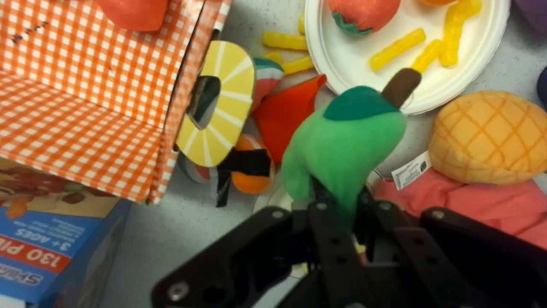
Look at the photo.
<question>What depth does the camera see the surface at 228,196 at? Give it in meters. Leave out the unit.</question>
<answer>0.34</answer>
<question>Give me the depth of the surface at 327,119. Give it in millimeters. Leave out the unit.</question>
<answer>149</answer>
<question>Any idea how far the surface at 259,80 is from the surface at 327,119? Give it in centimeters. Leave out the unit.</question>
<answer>10</answer>
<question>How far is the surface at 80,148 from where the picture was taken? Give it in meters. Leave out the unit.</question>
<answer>0.23</answer>
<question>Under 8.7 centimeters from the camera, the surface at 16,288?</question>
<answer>No</answer>
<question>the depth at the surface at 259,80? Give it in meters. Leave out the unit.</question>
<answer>0.24</answer>
